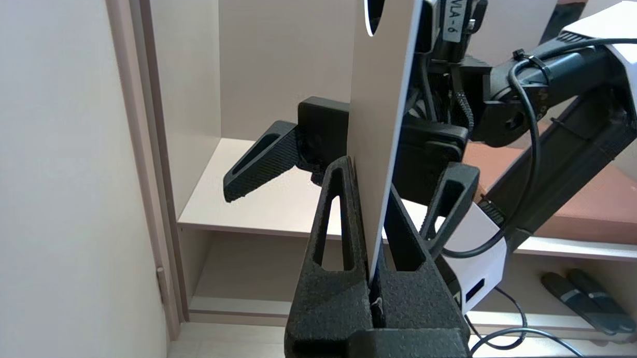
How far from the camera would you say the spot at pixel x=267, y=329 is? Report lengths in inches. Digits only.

37.6

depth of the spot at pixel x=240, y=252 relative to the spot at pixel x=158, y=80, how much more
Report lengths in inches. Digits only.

18.4

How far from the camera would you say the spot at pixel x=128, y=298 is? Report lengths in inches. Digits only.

24.0

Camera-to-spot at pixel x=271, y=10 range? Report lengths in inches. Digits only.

35.5

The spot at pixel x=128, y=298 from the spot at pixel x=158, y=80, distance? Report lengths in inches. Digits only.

15.5

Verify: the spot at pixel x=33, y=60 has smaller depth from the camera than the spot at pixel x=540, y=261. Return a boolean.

true

